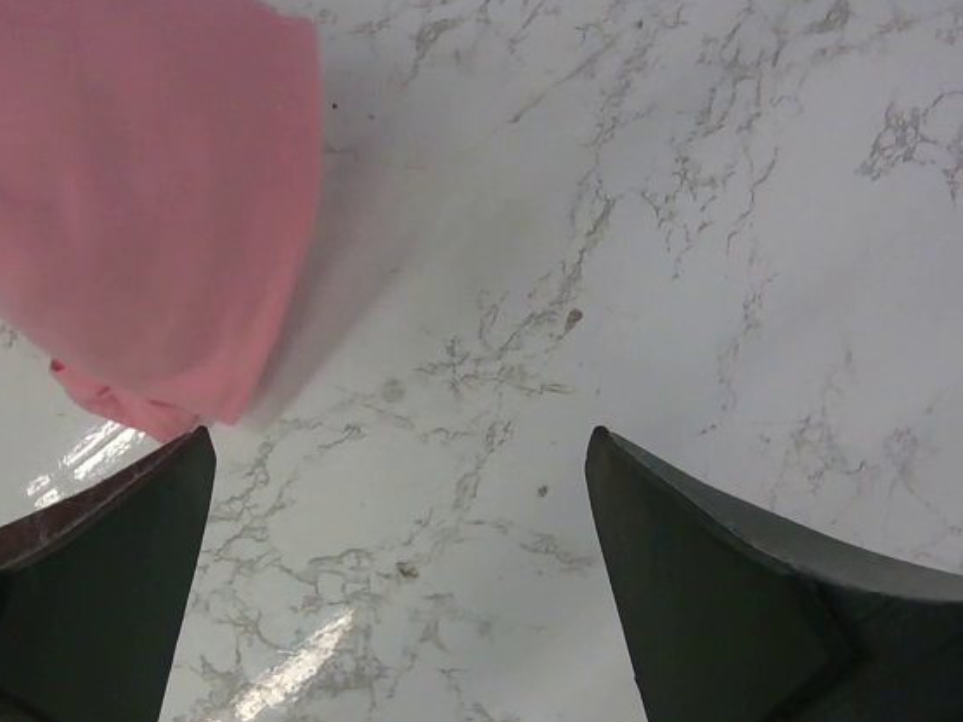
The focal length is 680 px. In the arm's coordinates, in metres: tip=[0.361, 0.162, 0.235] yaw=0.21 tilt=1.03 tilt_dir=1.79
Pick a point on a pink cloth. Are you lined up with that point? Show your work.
Pink cloth: at (87, 123)
Spot straight below the gripper: (408, 464)
Offset right in the picture ≈ -0.111 m
Offset up in the picture ≈ 0.119 m
Picture right, in the arm's axes = (cos(yaw), sin(yaw)) = (cos(0.21), sin(0.21)) = (0.978, 0.208)
Picture up, in the arm's axes = (-sin(yaw), cos(yaw)) = (-0.208, 0.978)
Move = offset right * picture right + offset up * picture up = -0.111 * (0.978, 0.208) + 0.119 * (-0.208, 0.978) = (-0.133, 0.093) m
Target = tip + move = (0.361, 0.162) + (-0.133, 0.093) = (0.228, 0.255) m
Length of the move = sqrt((-0.133)^2 + 0.093^2) = 0.162 m
Lined up (within 0.02 m)? 0.162 >= 0.02, so no
